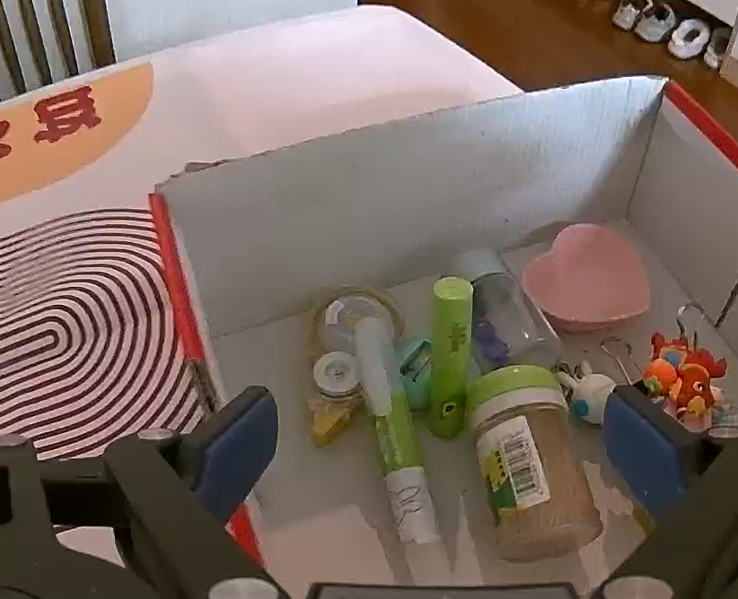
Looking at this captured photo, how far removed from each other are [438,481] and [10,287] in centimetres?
28.5

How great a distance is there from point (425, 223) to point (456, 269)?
3.0cm

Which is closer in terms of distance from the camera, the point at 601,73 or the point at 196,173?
the point at 196,173

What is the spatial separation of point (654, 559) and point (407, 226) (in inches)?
11.60

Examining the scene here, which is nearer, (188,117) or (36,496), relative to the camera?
(36,496)

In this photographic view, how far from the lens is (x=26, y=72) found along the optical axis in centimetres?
108.2

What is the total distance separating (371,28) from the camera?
573 millimetres

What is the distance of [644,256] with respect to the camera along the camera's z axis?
392 millimetres

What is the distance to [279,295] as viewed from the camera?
1.154 ft

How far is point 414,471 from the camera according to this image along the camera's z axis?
11.17 inches

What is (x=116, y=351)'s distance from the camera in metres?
0.355

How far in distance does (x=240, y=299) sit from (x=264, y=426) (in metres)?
0.209

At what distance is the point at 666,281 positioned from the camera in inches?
14.94

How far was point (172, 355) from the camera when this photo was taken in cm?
35.4

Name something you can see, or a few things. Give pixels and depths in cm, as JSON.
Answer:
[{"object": "green-lidded jar", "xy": [535, 465], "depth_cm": 26.3}, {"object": "white-and-green tube", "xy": [391, 429], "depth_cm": 29.3}, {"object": "cardboard box", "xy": [414, 169], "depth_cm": 32.6}, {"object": "pink heart dish", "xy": [589, 277], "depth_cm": 35.3}]

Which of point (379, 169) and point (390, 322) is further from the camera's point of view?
point (390, 322)

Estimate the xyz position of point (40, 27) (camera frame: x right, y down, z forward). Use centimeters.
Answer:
(-60.6, -47.0, 103.9)

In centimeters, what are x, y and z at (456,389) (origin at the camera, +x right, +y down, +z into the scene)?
(3.9, 4.1, 30.1)
